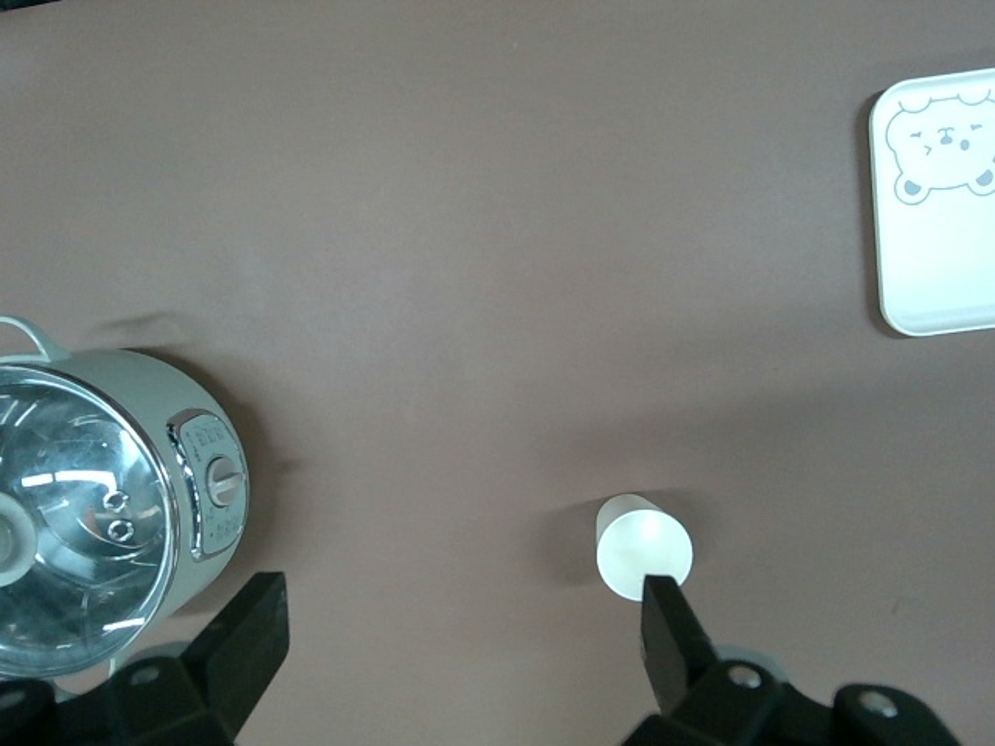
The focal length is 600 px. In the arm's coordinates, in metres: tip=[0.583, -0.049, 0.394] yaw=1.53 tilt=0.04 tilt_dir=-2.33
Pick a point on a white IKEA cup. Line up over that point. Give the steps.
White IKEA cup: pixel (644, 543)
Going straight down, the gripper lands at: (506, 421)
Offset right in the picture ≈ 0.113 m
Offset up in the picture ≈ -0.090 m
Picture right, in the arm's axes = (cos(yaw), sin(yaw)) = (cos(1.53), sin(1.53)) = (0.041, 0.999)
Picture up, in the arm's axes = (-sin(yaw), cos(yaw)) = (-0.999, 0.041)
Move = offset right × picture right + offset up × picture up = 0.113 × (0.041, 0.999) + (-0.090) × (-0.999, 0.041) = (0.095, 0.109) m
New position = tip + move = (0.583, -0.049) + (0.095, 0.109) = (0.678, 0.060) m
Length of the move = √(0.095² + 0.109²) = 0.145 m
Lined up before the move (within 0.02 m)? 0.145 ≥ 0.02, so no
